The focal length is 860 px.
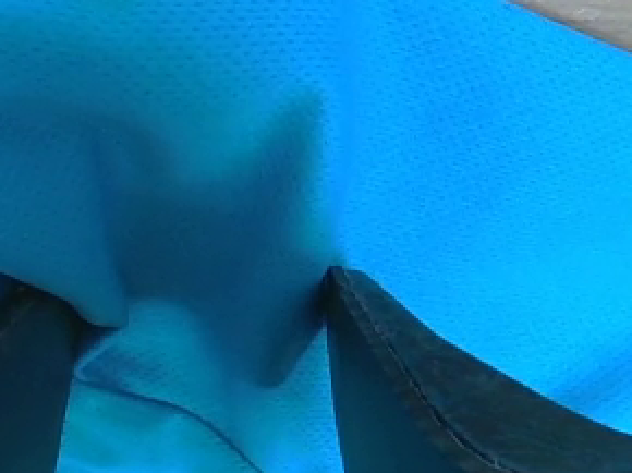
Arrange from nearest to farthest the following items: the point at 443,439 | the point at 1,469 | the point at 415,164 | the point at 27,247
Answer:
the point at 443,439 < the point at 1,469 < the point at 27,247 < the point at 415,164

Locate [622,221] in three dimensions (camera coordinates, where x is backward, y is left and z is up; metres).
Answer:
(-0.170, -0.058, 0.003)

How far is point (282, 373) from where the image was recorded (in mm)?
160

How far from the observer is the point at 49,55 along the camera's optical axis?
11.9 cm

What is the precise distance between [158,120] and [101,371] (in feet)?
0.163

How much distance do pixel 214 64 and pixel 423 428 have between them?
0.222 feet

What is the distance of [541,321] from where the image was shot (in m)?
0.177

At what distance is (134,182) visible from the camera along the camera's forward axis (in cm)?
13.5

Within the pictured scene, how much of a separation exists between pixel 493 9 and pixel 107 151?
67 millimetres

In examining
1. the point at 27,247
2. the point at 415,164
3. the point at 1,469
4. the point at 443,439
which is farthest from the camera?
the point at 415,164

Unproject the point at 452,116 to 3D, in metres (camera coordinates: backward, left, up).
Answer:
(-0.149, -0.023, 0.021)

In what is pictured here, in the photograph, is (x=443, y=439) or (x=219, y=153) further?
(x=219, y=153)

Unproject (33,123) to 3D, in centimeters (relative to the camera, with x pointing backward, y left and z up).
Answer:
(-12.4, 4.2, 1.7)

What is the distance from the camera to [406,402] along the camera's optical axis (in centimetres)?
8.9

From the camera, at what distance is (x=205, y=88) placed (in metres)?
0.128

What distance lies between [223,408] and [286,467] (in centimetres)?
2.0

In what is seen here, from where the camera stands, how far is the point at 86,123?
12.7 cm

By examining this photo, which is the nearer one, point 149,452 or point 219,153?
point 219,153

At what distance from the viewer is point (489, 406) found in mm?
88

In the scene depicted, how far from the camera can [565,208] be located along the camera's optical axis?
0.165 metres

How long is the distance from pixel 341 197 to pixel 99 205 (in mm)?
41

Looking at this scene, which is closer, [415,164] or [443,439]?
[443,439]
